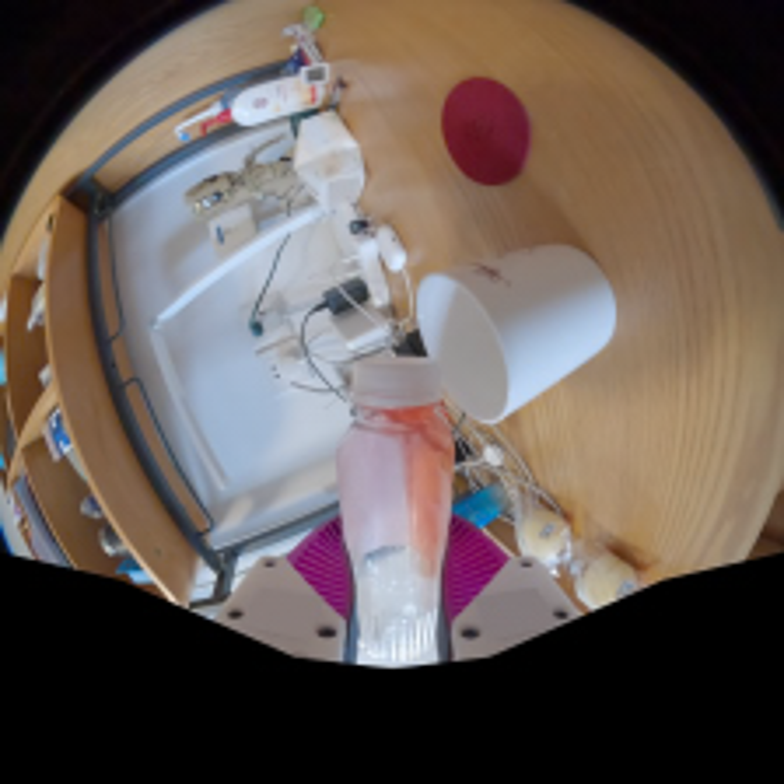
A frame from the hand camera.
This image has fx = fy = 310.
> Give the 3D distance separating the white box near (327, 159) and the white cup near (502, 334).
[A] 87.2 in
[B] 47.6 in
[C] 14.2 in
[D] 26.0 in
C
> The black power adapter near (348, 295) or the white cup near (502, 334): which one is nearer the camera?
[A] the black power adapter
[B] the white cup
B
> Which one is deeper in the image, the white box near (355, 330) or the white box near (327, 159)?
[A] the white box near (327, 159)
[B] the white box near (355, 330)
B
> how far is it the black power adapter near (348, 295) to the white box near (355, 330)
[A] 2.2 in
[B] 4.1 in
A
